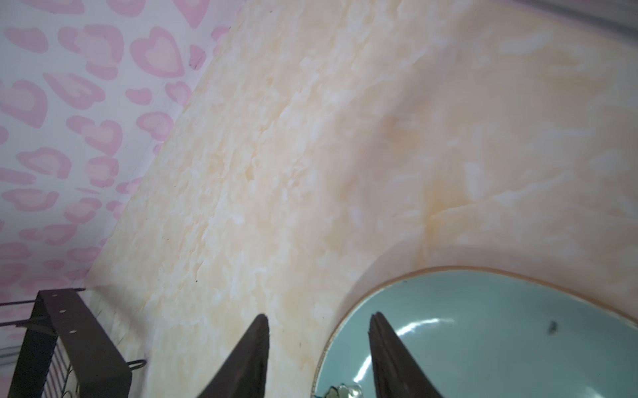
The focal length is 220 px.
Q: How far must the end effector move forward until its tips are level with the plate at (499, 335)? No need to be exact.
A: 1 centimetre
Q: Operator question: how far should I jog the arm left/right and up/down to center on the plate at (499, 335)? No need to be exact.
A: right: 9 centimetres, down: 2 centimetres
